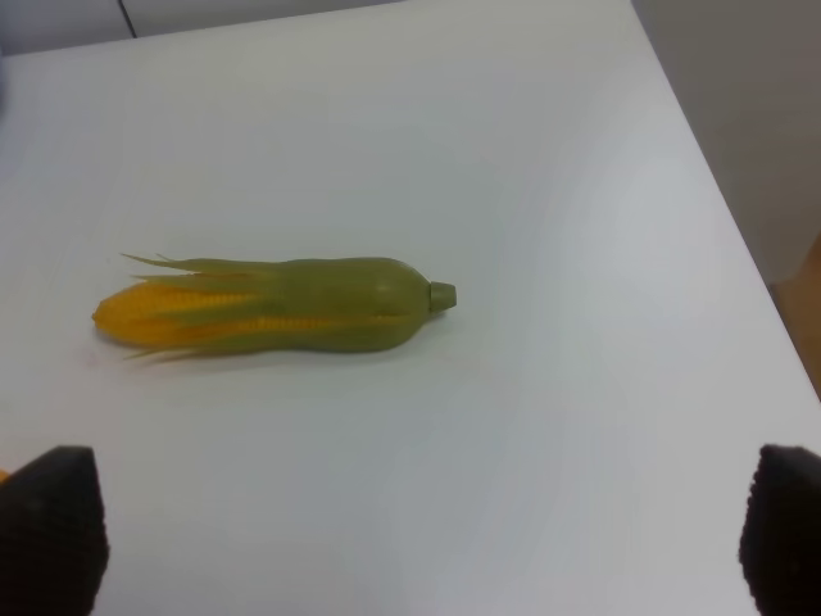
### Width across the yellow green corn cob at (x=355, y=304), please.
4.7 cm

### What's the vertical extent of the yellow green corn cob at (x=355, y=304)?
4.0 cm

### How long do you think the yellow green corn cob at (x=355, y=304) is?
19.4 cm

